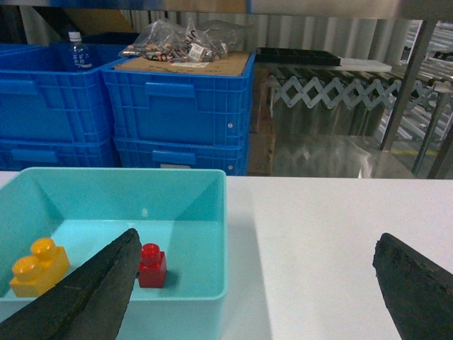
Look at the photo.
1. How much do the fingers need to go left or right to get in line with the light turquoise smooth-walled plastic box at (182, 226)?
0.091 m left
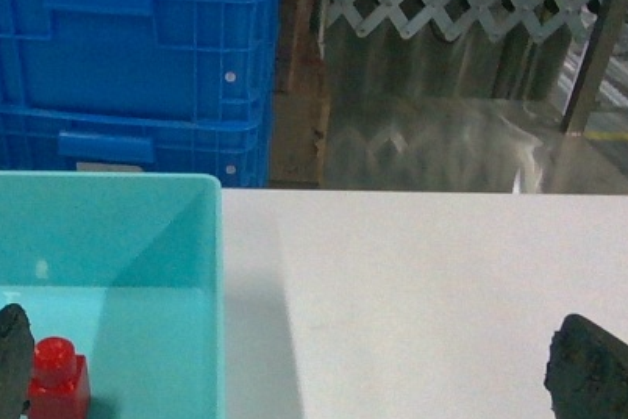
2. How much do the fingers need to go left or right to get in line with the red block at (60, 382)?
0.105 m left
